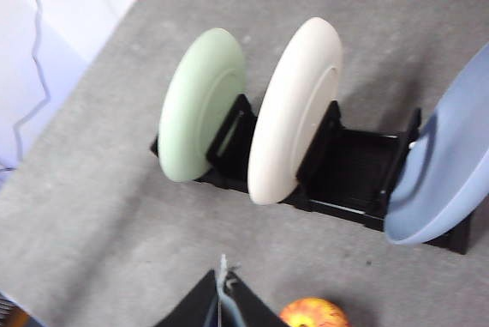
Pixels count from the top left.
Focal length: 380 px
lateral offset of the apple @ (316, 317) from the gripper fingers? 0.087 m right
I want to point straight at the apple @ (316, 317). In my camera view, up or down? down
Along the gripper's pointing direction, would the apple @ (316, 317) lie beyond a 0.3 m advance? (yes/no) no
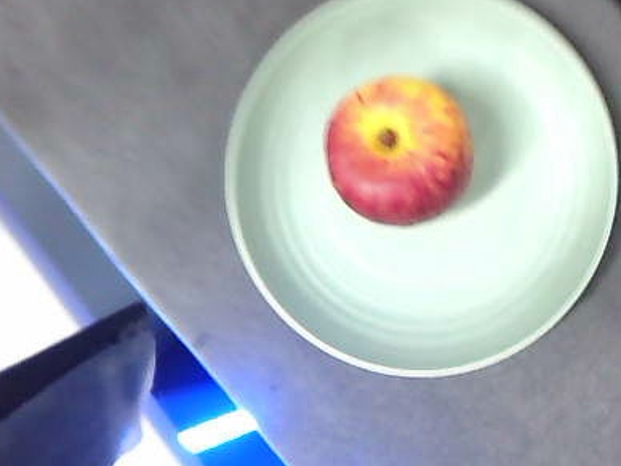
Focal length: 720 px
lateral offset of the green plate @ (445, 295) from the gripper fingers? 0.020 m right
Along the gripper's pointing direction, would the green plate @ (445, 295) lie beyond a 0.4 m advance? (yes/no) no
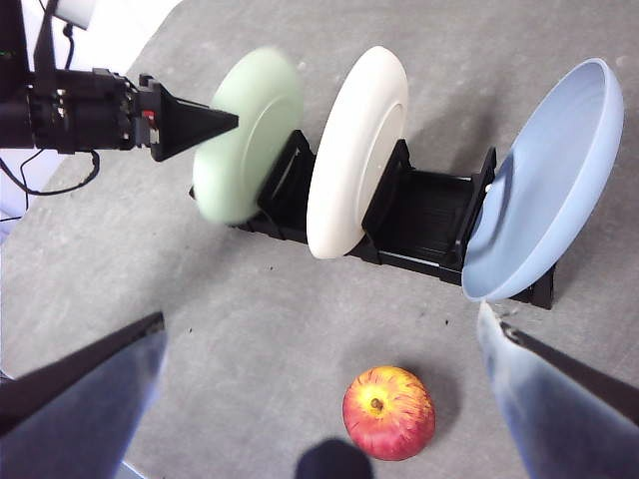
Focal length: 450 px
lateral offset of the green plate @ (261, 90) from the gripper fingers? 0.063 m left
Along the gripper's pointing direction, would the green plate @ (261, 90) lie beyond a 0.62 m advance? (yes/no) no
